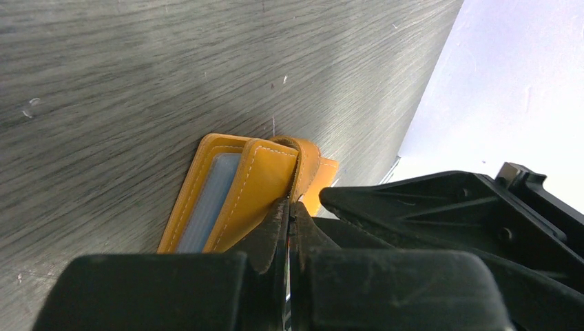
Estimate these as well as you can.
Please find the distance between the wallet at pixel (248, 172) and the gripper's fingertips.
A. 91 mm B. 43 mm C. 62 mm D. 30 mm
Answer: B.
